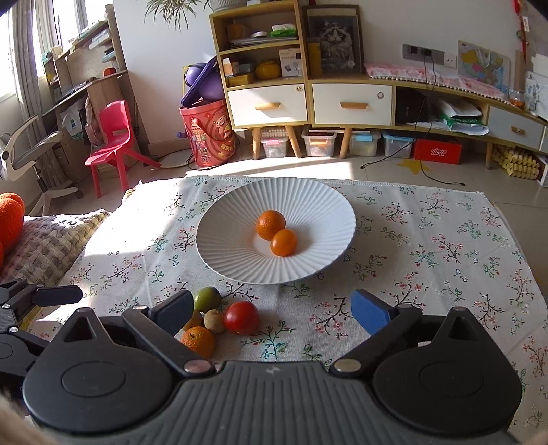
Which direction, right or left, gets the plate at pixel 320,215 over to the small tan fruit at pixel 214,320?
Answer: Left
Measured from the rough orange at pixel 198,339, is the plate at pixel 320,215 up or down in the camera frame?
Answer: Up
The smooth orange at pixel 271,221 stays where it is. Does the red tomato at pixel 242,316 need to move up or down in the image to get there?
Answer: Up
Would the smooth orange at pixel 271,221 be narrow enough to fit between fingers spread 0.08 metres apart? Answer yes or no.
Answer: Yes
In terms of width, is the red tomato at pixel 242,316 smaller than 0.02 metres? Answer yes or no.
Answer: No
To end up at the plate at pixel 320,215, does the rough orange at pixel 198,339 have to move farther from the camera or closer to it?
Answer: Farther
